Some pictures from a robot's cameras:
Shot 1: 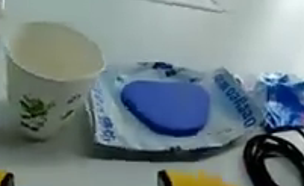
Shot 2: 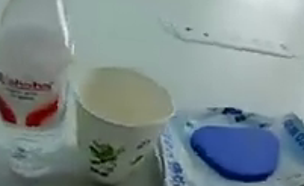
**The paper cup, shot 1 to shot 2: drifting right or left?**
right

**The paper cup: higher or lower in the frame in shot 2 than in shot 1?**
lower

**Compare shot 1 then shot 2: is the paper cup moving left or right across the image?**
right

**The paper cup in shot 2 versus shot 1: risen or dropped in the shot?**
dropped

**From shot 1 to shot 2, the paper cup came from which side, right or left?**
left

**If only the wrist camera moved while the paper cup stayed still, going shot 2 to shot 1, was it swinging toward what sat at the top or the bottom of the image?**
the bottom

